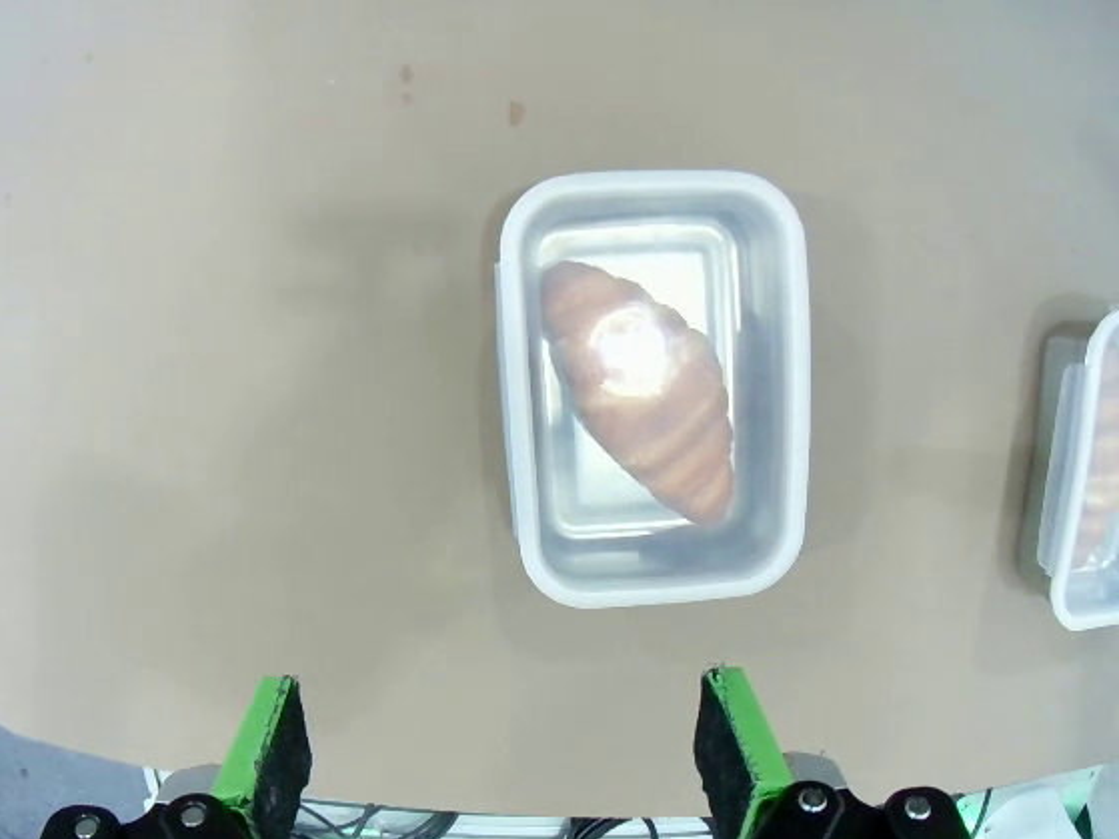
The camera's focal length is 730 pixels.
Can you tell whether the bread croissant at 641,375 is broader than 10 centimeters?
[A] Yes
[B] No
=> [B]
